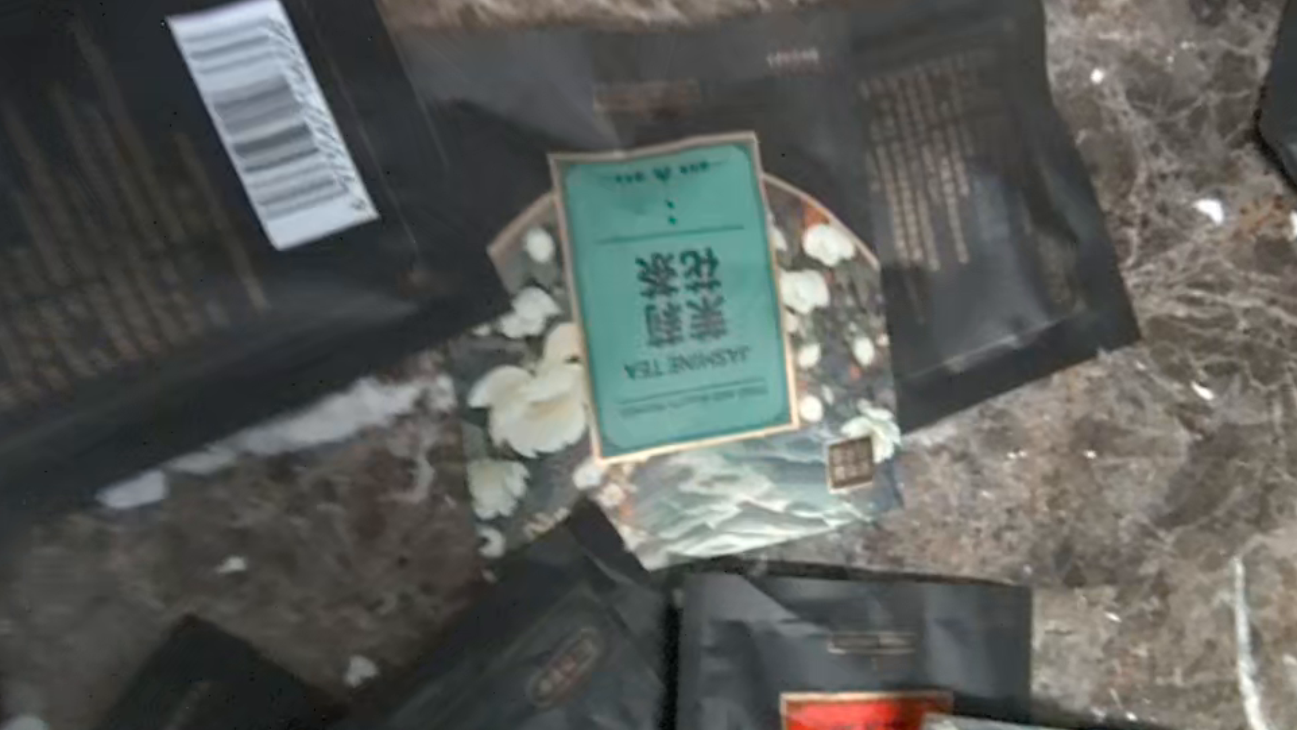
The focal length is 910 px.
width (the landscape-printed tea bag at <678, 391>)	0.066 metres
